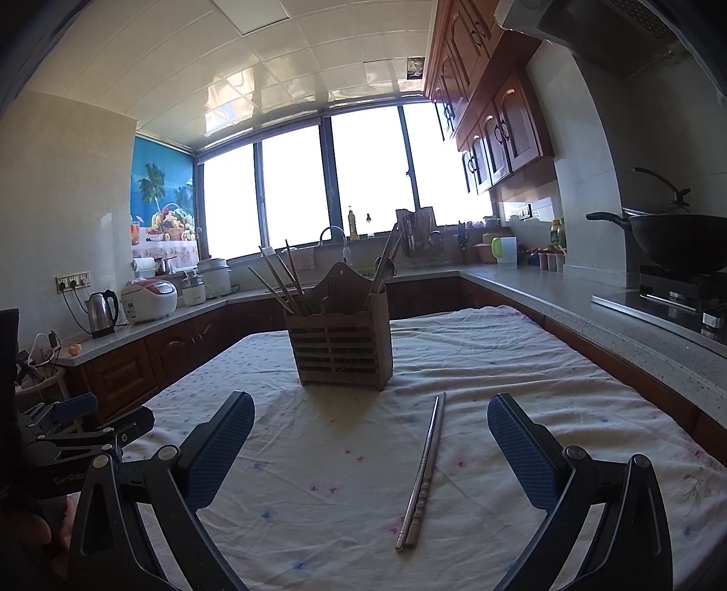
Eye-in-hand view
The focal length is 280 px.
distance from camera to point <476, 213>?
Roughly 2.0 m
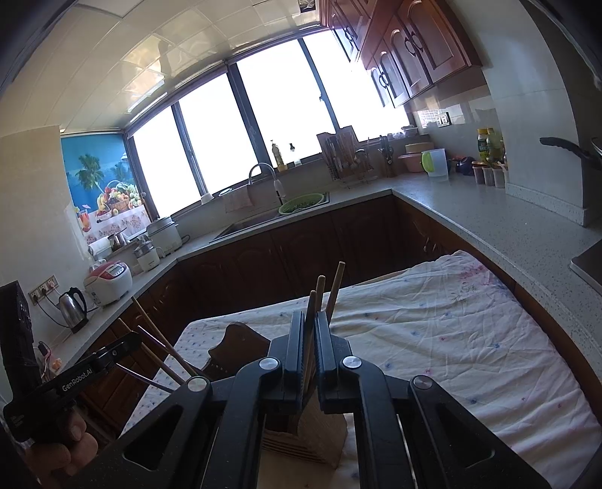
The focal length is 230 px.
distance from camera to point <424, 148>?
Roughly 1.3 m
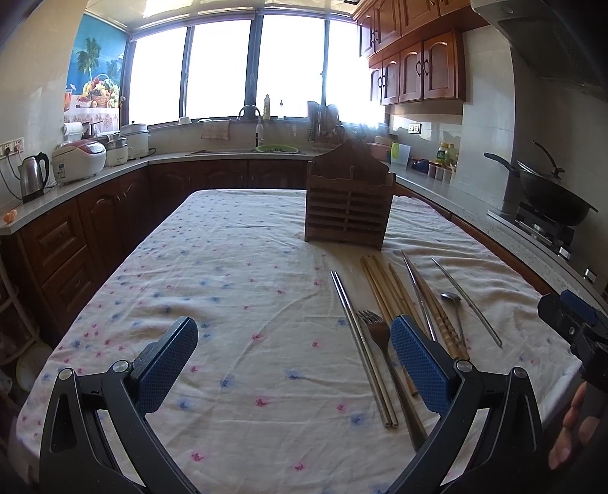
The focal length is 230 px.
distance from camera to point <123, 308>?
Roughly 0.2 m
